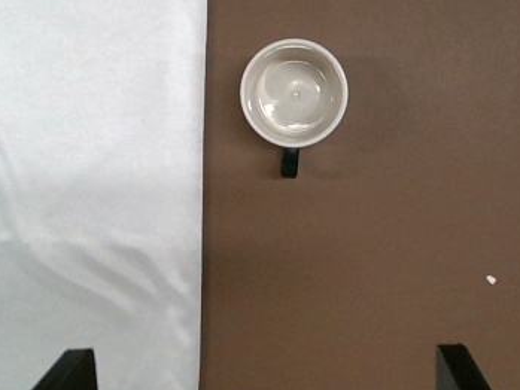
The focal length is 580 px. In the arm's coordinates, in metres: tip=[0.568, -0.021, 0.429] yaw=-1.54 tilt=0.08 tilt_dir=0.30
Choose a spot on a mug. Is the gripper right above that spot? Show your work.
Mug: pixel (292, 93)
Where the gripper would land: (300, 186)
Gap right in the image ≈ -0.007 m
Gap up in the image ≈ 0.096 m
Image right, in the arm's axes = (cos(yaw), sin(yaw)) = (cos(-1.54), sin(-1.54)) = (0.031, -1.000)
Image up, in the arm's axes = (-sin(yaw), cos(yaw)) = (1.000, 0.031)
Move = gap right × image right + gap up × image up = -0.007 × (0.031, -1.000) + 0.096 × (1.000, 0.031) = (0.096, 0.010) m
New position = tip + move = (0.568, -0.021) + (0.096, 0.010) = (0.664, -0.011) m
Distance to move = √(0.096² + 0.010²) = 0.097 m
Lined up (within 0.02 m)? 0.097 ≥ 0.02, so no
